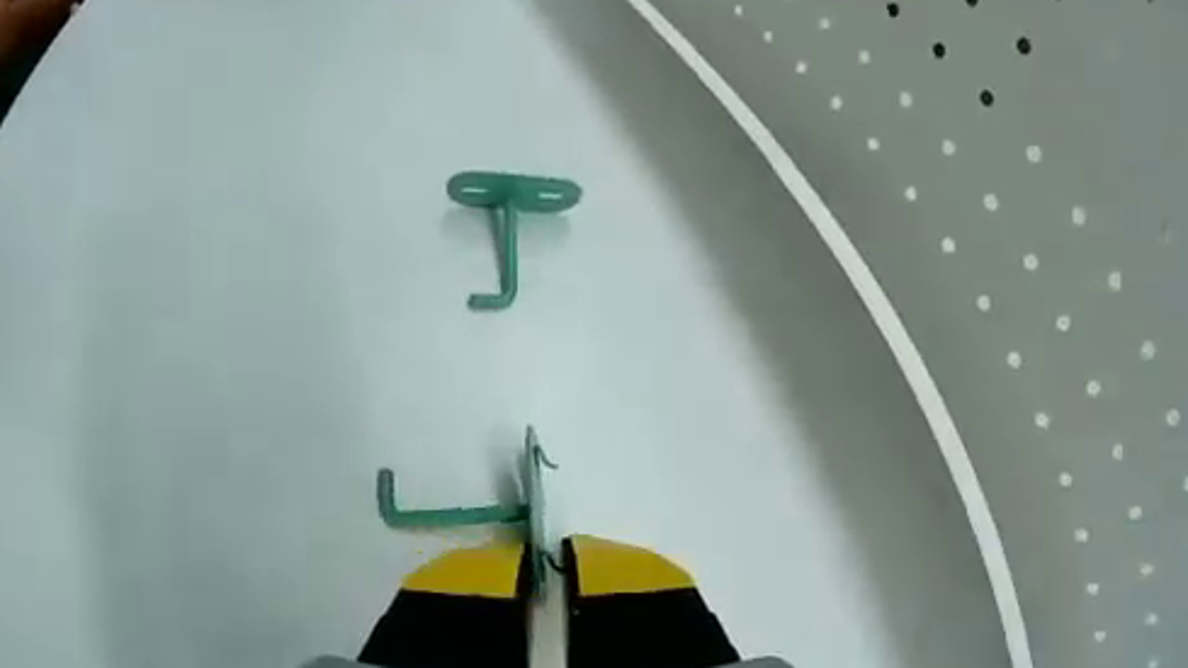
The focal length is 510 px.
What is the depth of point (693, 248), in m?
0.187
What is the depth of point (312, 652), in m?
0.096
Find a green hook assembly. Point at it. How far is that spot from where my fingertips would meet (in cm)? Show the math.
Where the fingertips would meet: pixel (589, 509), depth ≈ 12.8 cm
Green hook assembly: pixel (508, 195), depth ≈ 17.0 cm
Forward = object depth - fingertip depth = 17.0 - 12.8 = 4.2 cm
Right of the fingertips ≈ -2.4 cm
Down from the fingertips ≈ -9.0 cm
Straight-line distance = √(forward² + right² + down²) = √(4.2² + (-2.4)² + (-9.0)²) = 10.2 cm
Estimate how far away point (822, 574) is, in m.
0.127
